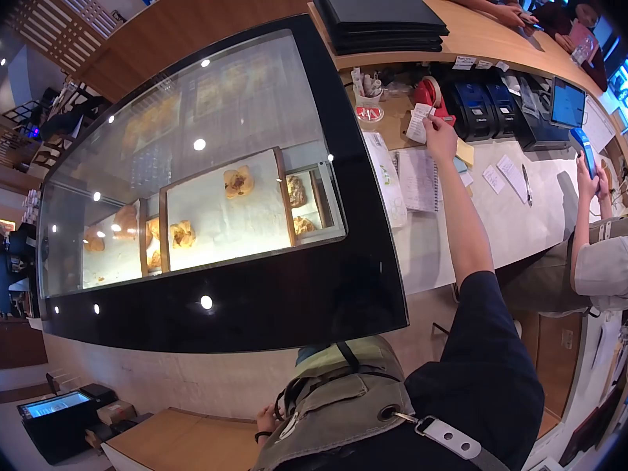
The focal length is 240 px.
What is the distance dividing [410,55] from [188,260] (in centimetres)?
76.2

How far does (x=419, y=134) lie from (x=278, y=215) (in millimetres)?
424

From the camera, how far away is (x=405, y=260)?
1.831 feet

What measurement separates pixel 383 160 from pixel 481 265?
0.978 feet

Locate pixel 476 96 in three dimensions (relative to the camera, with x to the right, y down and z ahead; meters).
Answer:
(0.475, -0.400, 0.495)

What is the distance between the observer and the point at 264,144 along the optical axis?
65.21 inches

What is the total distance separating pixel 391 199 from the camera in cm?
47.8

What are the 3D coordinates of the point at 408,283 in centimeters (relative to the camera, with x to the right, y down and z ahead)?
(23.4, 11.8, 55.7)

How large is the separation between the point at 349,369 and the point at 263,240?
33.8 centimetres

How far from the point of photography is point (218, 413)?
4.547ft

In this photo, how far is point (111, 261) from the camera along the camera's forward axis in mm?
586

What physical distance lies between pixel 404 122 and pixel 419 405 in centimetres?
67.3

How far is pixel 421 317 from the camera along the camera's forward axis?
1.305 m

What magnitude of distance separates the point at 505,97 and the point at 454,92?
8.19 inches

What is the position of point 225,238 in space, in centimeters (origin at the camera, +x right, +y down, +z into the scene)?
(-20.5, 0.6, 53.4)

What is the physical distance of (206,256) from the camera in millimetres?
529

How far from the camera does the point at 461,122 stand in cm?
53.6

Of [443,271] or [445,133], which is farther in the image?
[443,271]

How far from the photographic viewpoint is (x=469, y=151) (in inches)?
22.05
